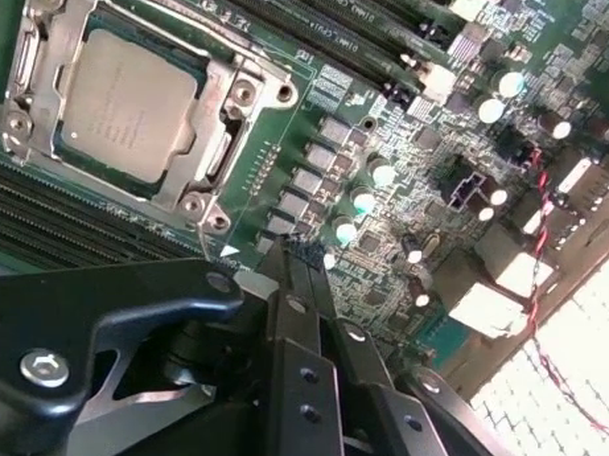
Input: Estimate the cpu located at <123, 99>'s real width, not how big it looks in the image. (Unit: cm)
Output: Approx. 4.4 cm
Input: Camera-to-cover located at <29, 74> range? (Unit: cm)
Output: Approx. 17.9 cm
